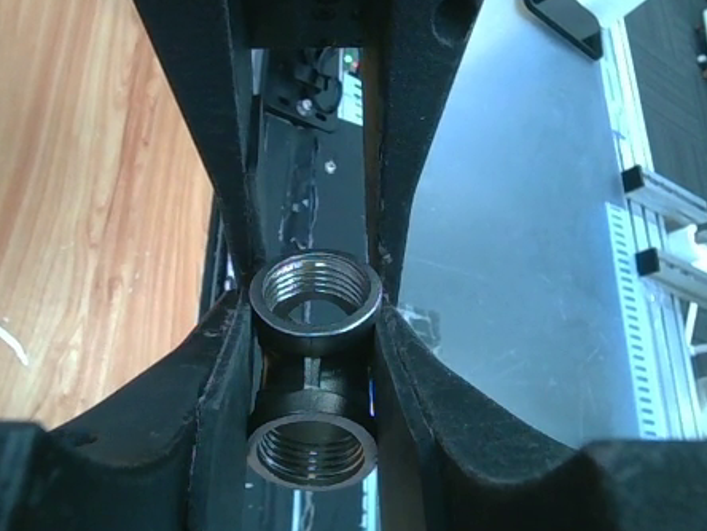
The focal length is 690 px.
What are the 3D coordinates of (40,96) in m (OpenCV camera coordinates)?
(-0.197, -0.106, 0.416)

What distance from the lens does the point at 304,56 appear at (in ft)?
1.815

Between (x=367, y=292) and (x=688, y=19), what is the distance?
4.146m

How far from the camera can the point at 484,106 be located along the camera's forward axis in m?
0.716

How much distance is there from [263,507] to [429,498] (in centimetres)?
38.3

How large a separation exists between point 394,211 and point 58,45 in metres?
0.375

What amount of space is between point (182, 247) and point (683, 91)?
133.92 inches

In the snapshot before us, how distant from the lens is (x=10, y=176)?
390mm

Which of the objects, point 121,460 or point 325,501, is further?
point 325,501

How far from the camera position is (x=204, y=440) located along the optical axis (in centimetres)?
8.0

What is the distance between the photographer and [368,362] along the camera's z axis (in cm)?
13.5

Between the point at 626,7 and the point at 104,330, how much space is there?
32.89 inches

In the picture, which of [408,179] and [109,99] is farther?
[109,99]

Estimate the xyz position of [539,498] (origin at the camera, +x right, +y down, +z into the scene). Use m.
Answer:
(0.012, 0.015, 0.046)

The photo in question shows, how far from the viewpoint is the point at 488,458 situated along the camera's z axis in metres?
0.070

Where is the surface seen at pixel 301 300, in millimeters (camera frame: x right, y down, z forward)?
(-11, 7, 144)

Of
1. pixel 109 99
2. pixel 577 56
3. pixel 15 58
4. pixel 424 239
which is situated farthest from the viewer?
pixel 577 56

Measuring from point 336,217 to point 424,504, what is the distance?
467 millimetres

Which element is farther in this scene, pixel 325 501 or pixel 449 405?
pixel 325 501

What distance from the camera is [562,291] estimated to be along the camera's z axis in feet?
2.283

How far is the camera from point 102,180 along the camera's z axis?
0.427 metres

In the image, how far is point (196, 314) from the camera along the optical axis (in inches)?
17.36

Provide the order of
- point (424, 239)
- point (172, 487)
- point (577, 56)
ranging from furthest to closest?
1. point (577, 56)
2. point (424, 239)
3. point (172, 487)
